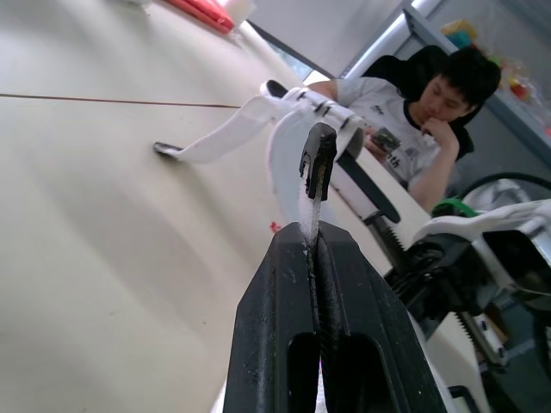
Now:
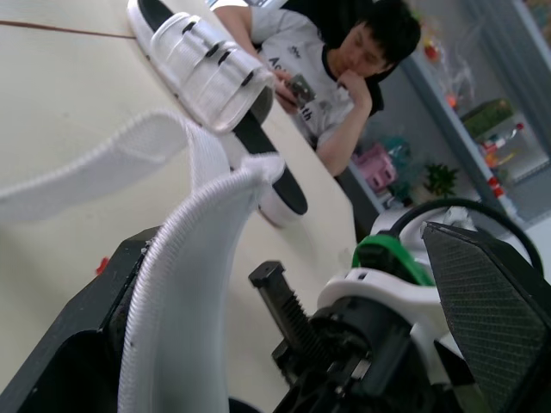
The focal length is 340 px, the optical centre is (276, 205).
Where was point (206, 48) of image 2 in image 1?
[314, 107]
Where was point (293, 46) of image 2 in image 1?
[375, 105]
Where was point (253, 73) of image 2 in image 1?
[348, 119]
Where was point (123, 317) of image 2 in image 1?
on the gripper
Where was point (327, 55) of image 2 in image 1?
[409, 108]
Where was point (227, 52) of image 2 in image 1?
[329, 107]
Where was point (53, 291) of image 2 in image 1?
[254, 229]
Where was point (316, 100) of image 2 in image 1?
[402, 147]
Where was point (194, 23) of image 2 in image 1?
[304, 92]
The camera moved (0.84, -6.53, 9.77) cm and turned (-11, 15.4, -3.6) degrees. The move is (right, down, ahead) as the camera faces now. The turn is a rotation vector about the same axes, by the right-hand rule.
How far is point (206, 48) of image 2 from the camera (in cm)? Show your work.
In image 1: (314, 107)
Lens distortion: small
With the camera's turn undone = (314, 107) rotated by (11, -15.4, 3.6) degrees = (230, 30)
Parallax in x = 230 - 206 = 24 px
Pixels from centre = 230 - 276 = -46 px
Depth = (focal length * move right - pixels from centre * move ahead) / parallax = (340 * 0.84 - (-46) * 9.77) / 24 = (285.6 - (-449.42)) / 24 = 735.02 / 24 = 30.6 cm
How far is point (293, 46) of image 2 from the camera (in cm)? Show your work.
In image 1: (375, 105)
Lens distortion: small
With the camera's turn undone = (375, 105) rotated by (11, -15.4, 3.6) degrees = (293, 39)
Parallax in y = 39 - 46 = -7 px, too small to triangulate
Estimated depth ~ 99.4 cm
